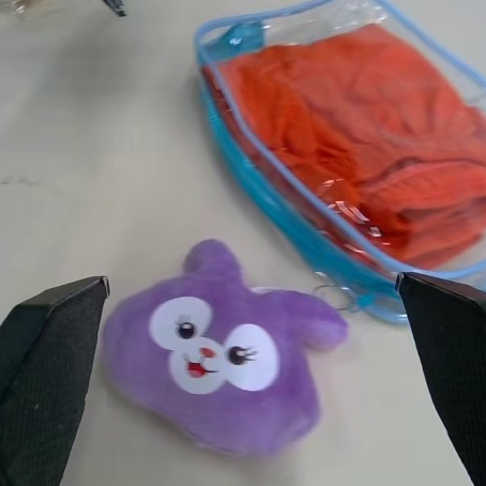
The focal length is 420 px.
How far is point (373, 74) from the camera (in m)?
0.26
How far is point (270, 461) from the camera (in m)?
0.18
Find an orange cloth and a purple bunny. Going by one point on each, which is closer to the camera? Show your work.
Orange cloth: pixel (351, 108), depth: about 24.9 cm
Purple bunny: pixel (203, 349), depth: about 17.0 cm
Depths: 17.0 < 24.9
Closer: purple bunny
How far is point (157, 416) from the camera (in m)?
0.18
